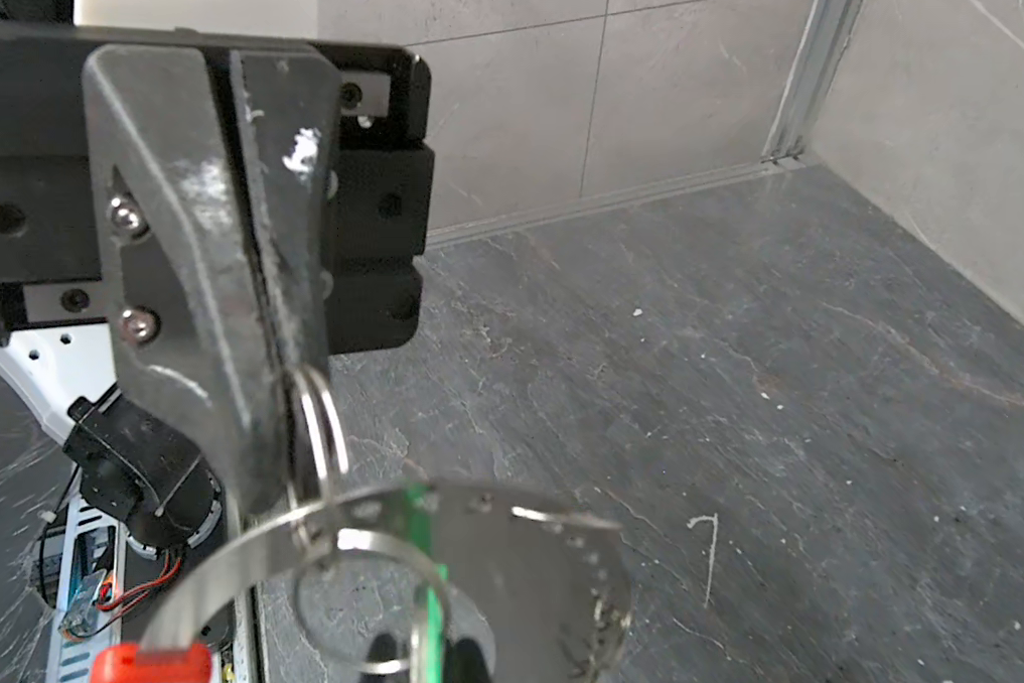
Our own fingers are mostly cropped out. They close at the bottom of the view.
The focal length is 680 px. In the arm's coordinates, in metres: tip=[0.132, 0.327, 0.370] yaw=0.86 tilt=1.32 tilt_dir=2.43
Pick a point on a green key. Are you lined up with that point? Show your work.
Green key: at (429, 670)
Where the gripper would land if lowered vertically: (423, 669)
Error right in the picture ≈ 0.001 m
Error up in the picture ≈ -0.004 m
Picture right, in the arm's axes = (cos(yaw), sin(yaw)) = (cos(0.86), sin(0.86)) = (0.652, 0.758)
Picture up, in the arm's axes = (-sin(yaw), cos(yaw)) = (-0.758, 0.652)
Move = error right × picture right + error up × picture up = 0.001 × (0.652, 0.758) + (-0.004) × (-0.758, 0.652) = (0.004, -0.002) m
Goal = tip + move = (0.132, 0.327) + (0.004, -0.002) = (0.136, 0.325) m
Length of the move = √(0.004² + (-0.002)²) = 0.004 m
Lined up (within 0.02 m)? 0.004 < 0.02, so yes
